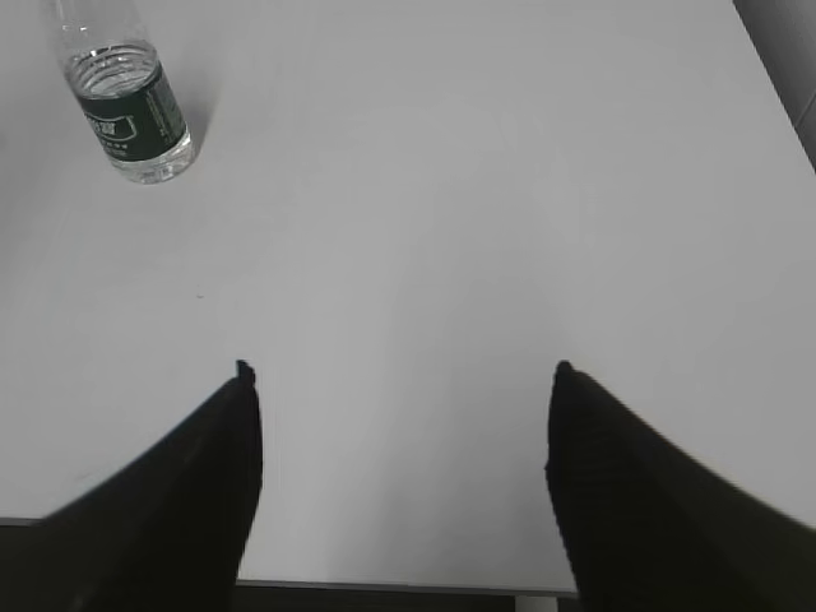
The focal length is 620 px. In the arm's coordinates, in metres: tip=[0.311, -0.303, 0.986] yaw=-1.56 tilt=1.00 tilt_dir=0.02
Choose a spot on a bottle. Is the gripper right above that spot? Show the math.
Bottle: pixel (106, 54)
Going straight down, the gripper lands at: (401, 578)
Error right in the picture ≈ -0.177 m
Error up in the picture ≈ 0.282 m
Picture right, in the arm's axes = (cos(yaw), sin(yaw)) = (cos(-1.56), sin(-1.56)) = (0.011, -1.000)
Picture up, in the arm's axes = (-sin(yaw), cos(yaw)) = (1.000, 0.011)
Move = error right · picture right + error up · picture up = -0.177 · (0.011, -1.000) + 0.282 · (1.000, 0.011) = (0.280, 0.180) m
Goal = tip + move = (0.311, -0.303) + (0.280, 0.180) = (0.591, -0.123) m
Distance to move = √(0.280² + 0.180²) = 0.333 m
Lined up (within 0.02 m)? 0.333 ≥ 0.02, so no
